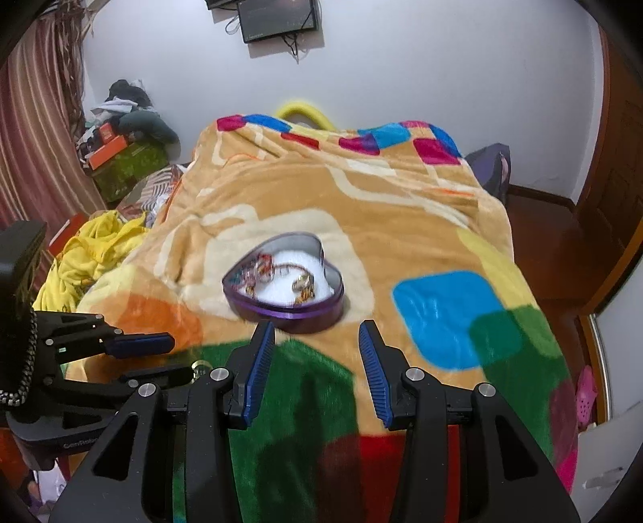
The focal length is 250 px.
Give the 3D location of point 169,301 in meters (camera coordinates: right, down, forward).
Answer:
(-0.142, 0.034, 0.216)

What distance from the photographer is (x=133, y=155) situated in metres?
1.168

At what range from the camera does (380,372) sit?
82 millimetres

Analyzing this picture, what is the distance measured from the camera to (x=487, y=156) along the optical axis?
3.165 ft

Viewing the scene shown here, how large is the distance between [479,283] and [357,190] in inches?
7.59

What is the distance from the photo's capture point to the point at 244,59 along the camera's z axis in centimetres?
98.0

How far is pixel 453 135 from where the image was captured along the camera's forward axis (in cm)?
109.9

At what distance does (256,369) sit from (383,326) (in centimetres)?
13.0

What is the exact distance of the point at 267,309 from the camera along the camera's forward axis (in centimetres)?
18.4

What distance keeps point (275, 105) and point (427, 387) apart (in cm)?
149.0

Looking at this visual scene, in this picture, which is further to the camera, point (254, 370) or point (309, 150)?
point (309, 150)

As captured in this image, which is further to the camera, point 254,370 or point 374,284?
point 374,284

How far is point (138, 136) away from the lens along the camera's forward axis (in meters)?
1.150

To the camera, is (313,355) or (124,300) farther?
(124,300)

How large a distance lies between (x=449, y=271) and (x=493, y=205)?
0.938 feet

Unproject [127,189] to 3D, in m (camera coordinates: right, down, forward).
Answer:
(-1.192, -0.491, 1.213)

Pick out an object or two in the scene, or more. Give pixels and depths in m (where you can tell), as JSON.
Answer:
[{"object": "purple heart-shaped tin", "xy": [289, 315], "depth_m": 0.180}, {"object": "colourful blanket", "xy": [401, 217], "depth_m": 0.284}, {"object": "screen", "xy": [277, 19]}]

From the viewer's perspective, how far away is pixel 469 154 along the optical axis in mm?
1083
